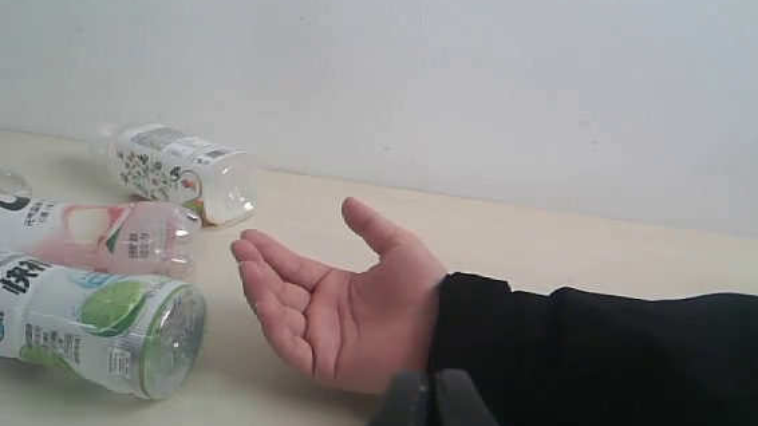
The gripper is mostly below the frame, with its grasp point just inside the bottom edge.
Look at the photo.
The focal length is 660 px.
L/R offset from the gripper to the bottle @ [129, 334]: Left: 0.146 m.
the bottle @ [129, 334] forward distance from tips along the gripper's axis: 0.191 m.
